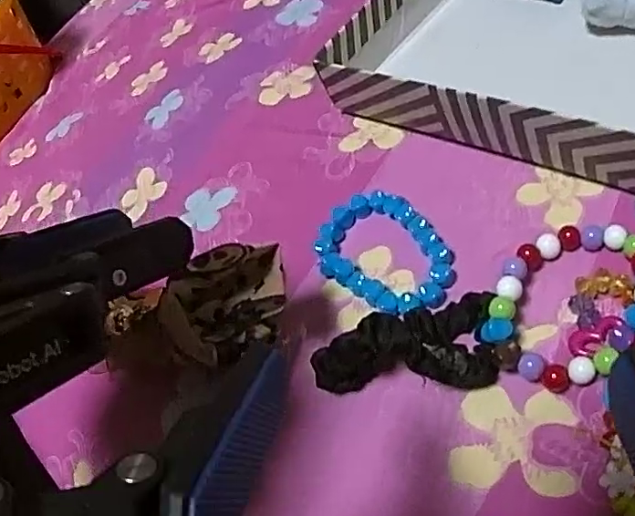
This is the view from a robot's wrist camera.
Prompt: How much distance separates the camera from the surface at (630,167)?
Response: 186 mm.

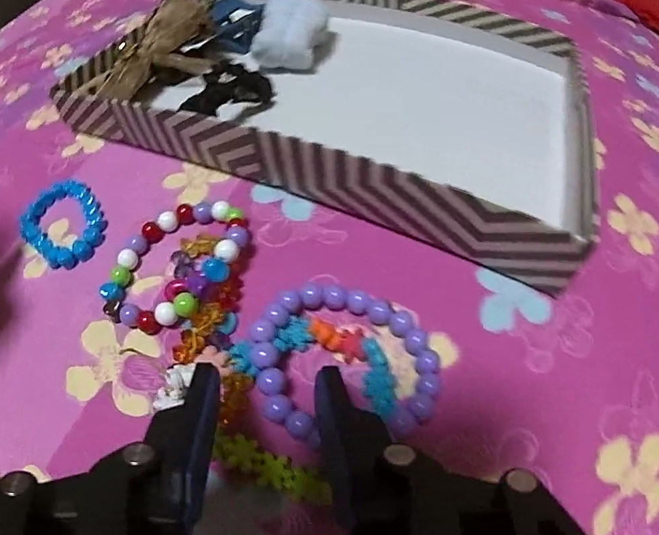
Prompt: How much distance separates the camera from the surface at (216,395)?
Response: 101 mm.

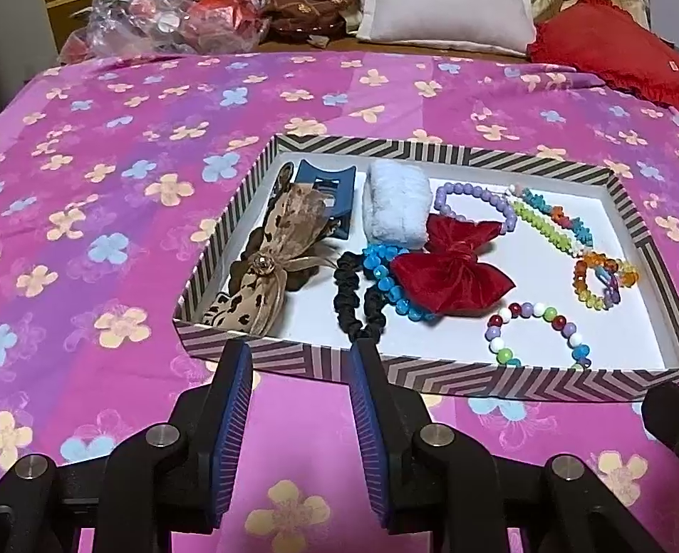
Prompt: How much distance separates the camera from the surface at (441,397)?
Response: 244 mm.

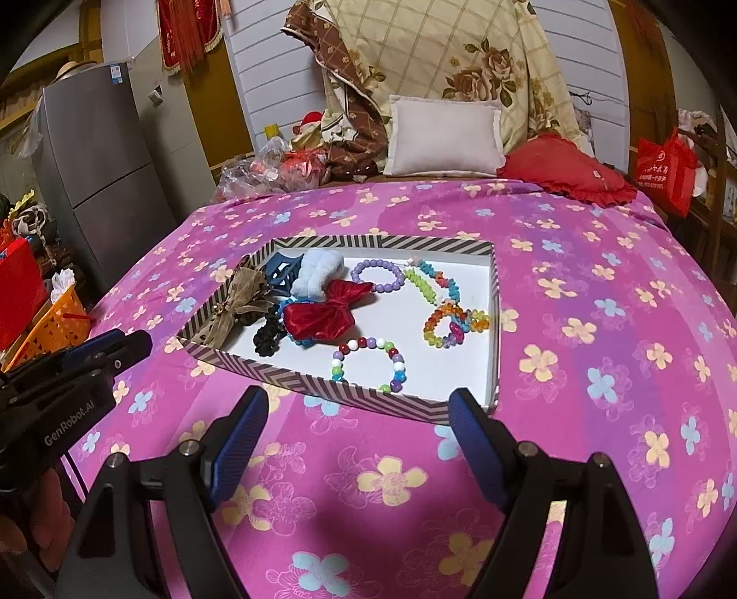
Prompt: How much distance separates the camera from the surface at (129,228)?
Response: 1015 mm.

